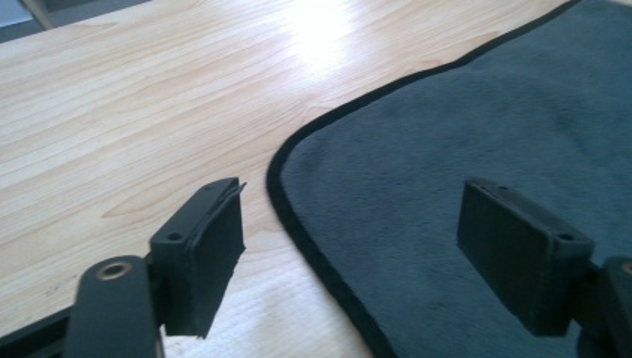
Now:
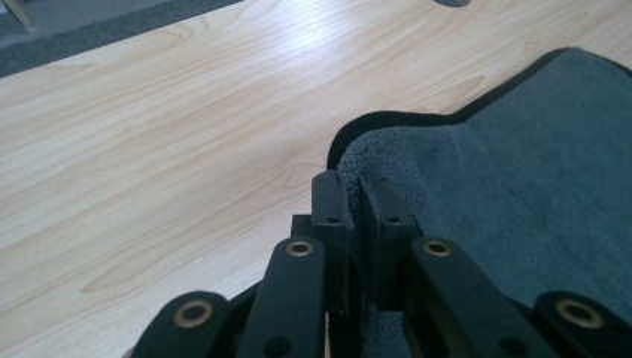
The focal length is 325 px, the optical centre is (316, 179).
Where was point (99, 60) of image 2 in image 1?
[121, 19]
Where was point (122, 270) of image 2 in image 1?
[142, 198]
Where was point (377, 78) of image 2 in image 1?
[391, 33]
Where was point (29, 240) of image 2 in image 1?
[53, 171]
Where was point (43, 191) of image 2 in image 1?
[68, 129]
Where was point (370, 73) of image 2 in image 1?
[383, 29]
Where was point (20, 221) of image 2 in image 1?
[45, 155]
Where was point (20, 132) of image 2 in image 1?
[47, 79]
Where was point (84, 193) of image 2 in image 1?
[106, 131]
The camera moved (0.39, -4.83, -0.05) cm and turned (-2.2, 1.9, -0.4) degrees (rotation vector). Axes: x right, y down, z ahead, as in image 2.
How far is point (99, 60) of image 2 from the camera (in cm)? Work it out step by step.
Same point in image 1: (121, 19)
Lens distortion: small
Without the rotation = (121, 19) rotated by (2.2, -1.9, 0.4) degrees = (103, -2)
Disparity in y = -2 - 60 = -62 px
Pixels from centre = -2 - 179 = -181 px
Depth = (focal length · move down - pixels from centre · move ahead) / disparity = (325 · (-4.83) - (-181) · (-0.05)) / (-62) = (-1569.75 - 9.05) / (-62) = -1578.8 / (-62) = 25.5 cm
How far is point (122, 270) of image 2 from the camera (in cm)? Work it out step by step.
Same point in image 1: (142, 198)
Lens distortion: small
Without the rotation = (142, 198) rotated by (2.2, -1.9, 0.4) degrees = (128, 184)
Disparity in y = 184 - 270 = -86 px
Pixels from centre = 184 - 179 = 5 px
Depth = (focal length · move down - pixels from centre · move ahead) / disparity = (325 · (-4.83) - 5 · (-0.05)) / (-86) = (-1569.75 - (-0.25)) / (-86) = -1569.5 / (-86) = 18.2 cm
